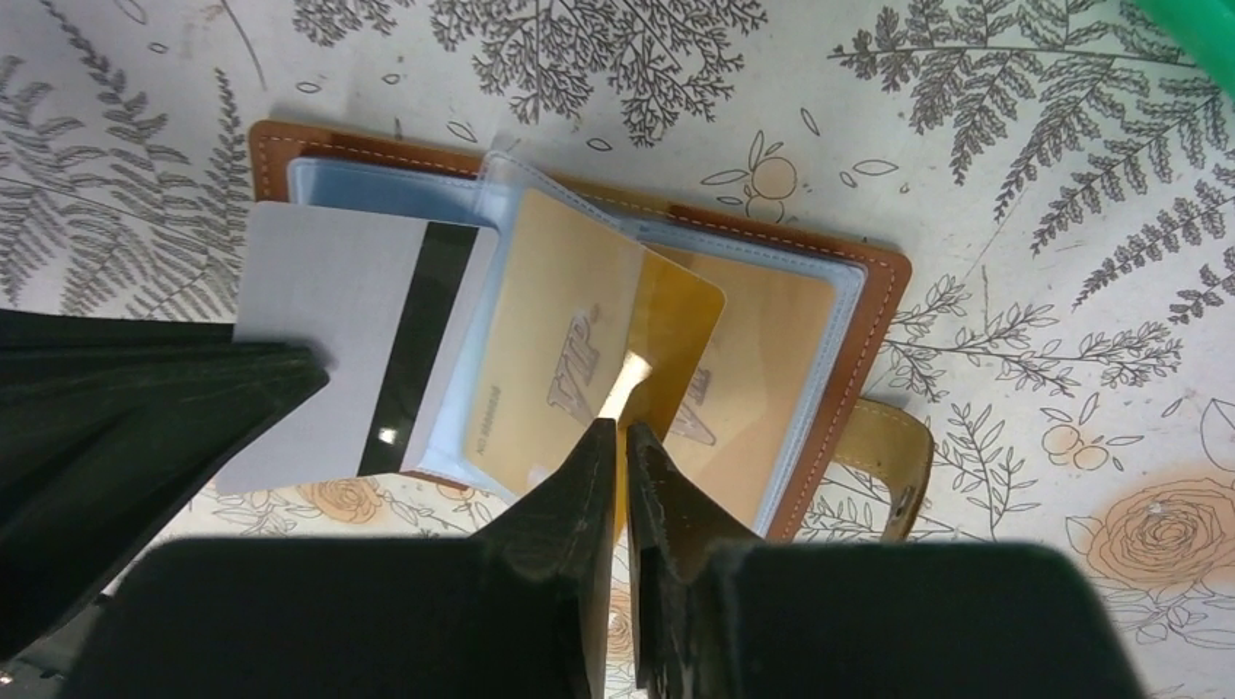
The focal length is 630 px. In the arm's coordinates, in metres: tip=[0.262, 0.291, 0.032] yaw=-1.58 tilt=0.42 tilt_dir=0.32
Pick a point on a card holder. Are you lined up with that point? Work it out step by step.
Card holder: pixel (859, 313)
Where the gripper would land: (635, 376)
Error right in the image ≈ 0.055 m
Error up in the image ≈ 0.026 m
Image right, in the arm's axes = (cos(yaw), sin(yaw)) = (cos(-1.58), sin(-1.58)) = (-0.009, -1.000)
Image up, in the arm's axes = (-sin(yaw), cos(yaw)) = (1.000, -0.009)
Move = error right × image right + error up × image up = 0.055 × (-0.009, -1.000) + 0.026 × (1.000, -0.009) = (0.026, -0.055) m
Target = tip + move = (0.262, 0.291) + (0.026, -0.055) = (0.288, 0.236) m
Length of the move = √(0.026² + (-0.055)²) = 0.061 m
Lined up (within 0.02 m)? 0.061 ≥ 0.02, so no
